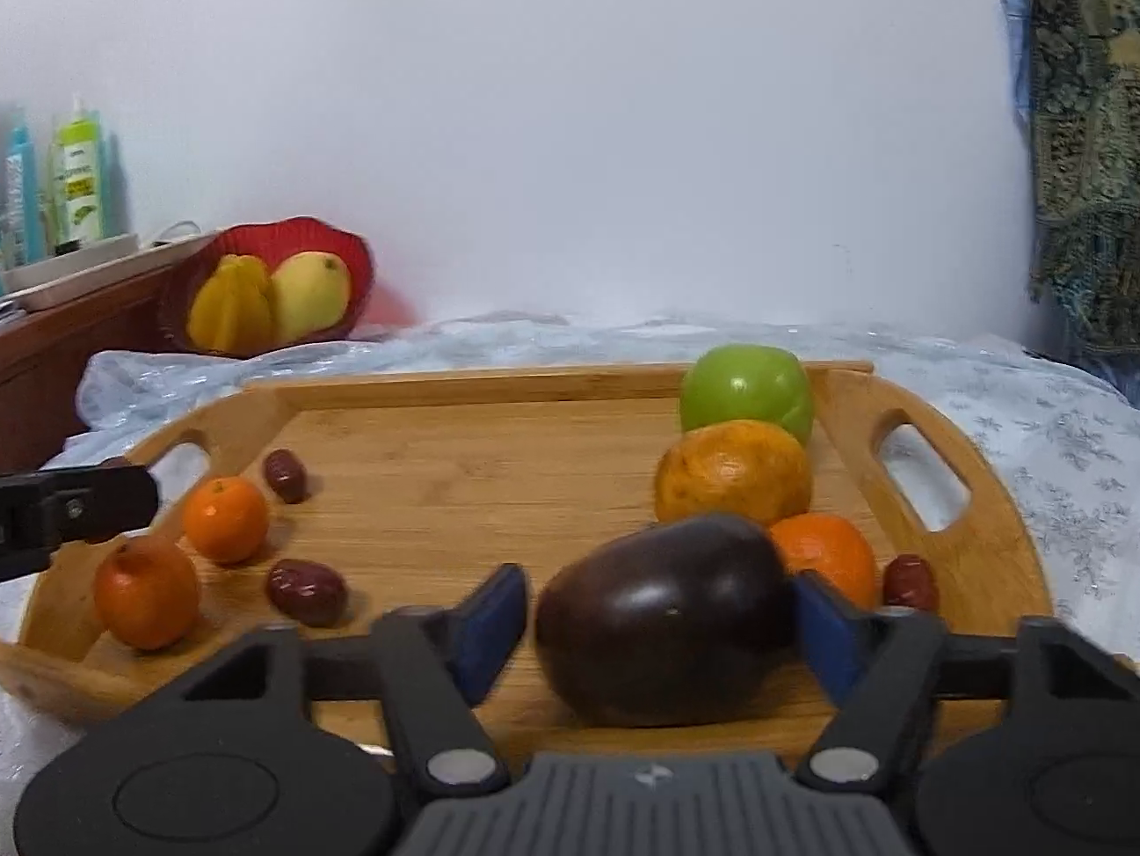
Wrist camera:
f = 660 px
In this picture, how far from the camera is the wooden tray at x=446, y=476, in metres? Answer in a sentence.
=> The wooden tray at x=446, y=476 sits 0.283 metres from the camera.
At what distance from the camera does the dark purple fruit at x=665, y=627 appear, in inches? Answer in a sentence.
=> The z-distance from the camera to the dark purple fruit at x=665, y=627 is 4.6 inches.
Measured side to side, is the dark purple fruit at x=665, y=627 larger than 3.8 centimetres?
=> yes
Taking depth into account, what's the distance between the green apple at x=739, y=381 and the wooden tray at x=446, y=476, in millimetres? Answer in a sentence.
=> Measured in 3D, the distance from the green apple at x=739, y=381 to the wooden tray at x=446, y=476 is 136 millimetres.
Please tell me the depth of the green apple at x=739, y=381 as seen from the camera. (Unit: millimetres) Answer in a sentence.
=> The green apple at x=739, y=381 is at a depth of 258 millimetres.
